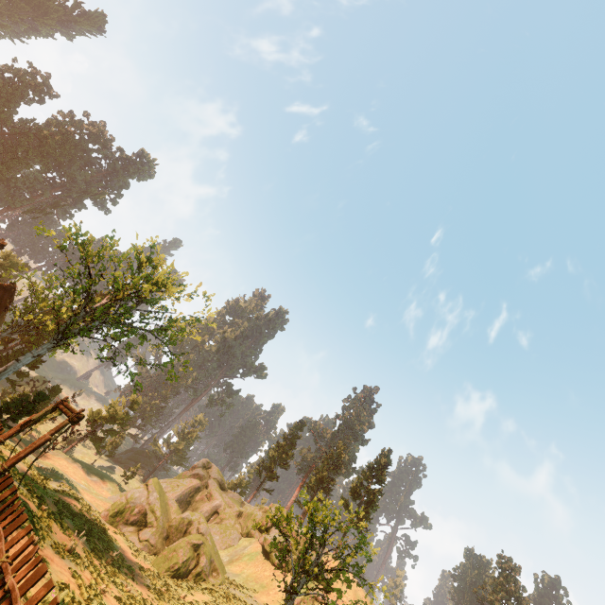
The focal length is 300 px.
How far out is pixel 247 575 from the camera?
31.0 m

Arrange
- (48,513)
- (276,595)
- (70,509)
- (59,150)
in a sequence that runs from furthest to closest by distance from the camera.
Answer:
(59,150), (276,595), (70,509), (48,513)

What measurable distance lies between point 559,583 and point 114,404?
378 ft

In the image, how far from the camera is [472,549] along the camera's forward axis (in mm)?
78875

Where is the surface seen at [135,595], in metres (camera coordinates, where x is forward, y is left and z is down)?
(16.83, 9.28, 16.28)

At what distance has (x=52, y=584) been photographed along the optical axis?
23.7 ft

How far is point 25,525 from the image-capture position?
11922 mm

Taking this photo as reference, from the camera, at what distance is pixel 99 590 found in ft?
42.8

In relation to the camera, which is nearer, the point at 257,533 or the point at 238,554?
the point at 238,554

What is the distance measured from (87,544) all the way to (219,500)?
26241 mm

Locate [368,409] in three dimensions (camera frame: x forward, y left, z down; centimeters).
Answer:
(7606, -1652, 2698)

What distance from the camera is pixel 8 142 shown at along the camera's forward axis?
197 ft

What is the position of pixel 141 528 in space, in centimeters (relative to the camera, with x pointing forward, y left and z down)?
(2941, 1567, 2201)

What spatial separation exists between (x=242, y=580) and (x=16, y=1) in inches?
4989

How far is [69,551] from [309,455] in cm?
5874

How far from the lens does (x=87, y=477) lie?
40.3 metres

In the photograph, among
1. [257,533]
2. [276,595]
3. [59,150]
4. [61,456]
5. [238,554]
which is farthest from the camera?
[59,150]

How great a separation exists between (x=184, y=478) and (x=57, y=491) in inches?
809

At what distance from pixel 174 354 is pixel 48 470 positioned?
63.1 feet

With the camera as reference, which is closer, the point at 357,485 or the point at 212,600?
the point at 212,600

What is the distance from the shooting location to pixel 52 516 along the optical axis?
1622 cm

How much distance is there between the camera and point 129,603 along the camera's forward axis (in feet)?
48.5

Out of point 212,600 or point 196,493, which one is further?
point 196,493
